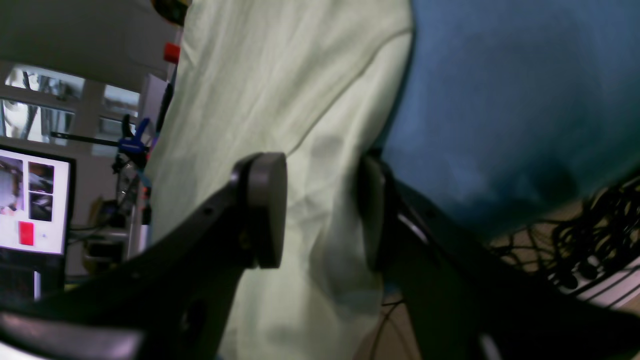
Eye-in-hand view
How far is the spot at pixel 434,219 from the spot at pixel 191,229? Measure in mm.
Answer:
63 mm
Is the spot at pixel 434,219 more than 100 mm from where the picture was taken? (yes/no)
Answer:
no
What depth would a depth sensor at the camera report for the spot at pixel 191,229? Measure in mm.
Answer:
70 mm
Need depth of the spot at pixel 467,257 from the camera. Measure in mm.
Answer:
59 mm
